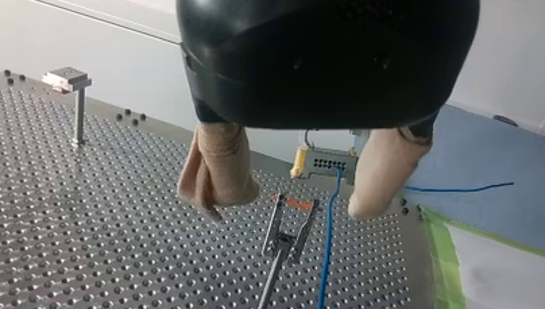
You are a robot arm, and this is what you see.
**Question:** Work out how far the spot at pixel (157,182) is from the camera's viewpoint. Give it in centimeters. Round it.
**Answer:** 59 cm

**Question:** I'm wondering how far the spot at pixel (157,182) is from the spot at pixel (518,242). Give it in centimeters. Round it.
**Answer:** 63 cm

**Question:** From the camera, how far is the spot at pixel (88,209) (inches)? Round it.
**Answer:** 20 in

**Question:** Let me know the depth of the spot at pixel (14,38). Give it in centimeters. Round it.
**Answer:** 125 cm

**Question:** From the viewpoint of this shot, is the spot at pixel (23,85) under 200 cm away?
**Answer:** yes

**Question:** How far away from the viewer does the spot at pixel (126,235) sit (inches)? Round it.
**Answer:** 19 in

